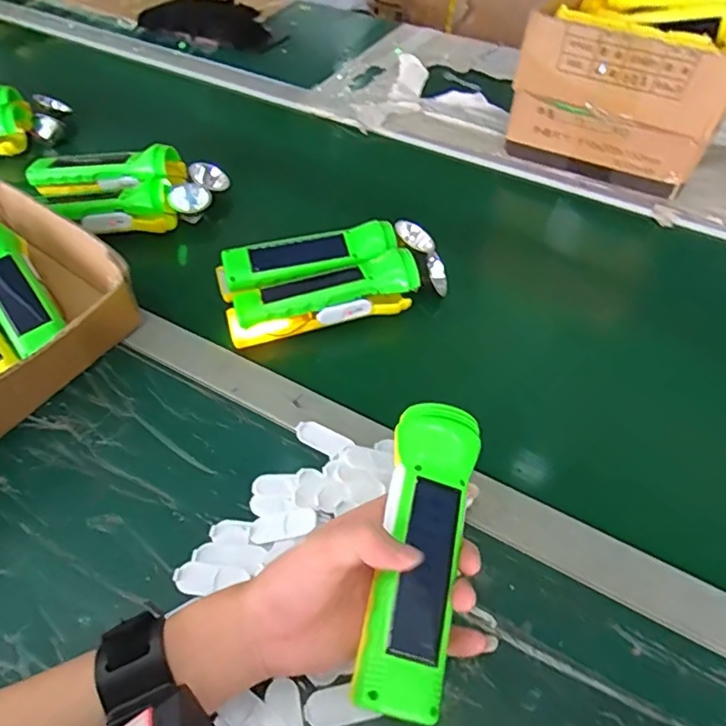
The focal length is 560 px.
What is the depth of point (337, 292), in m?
0.489
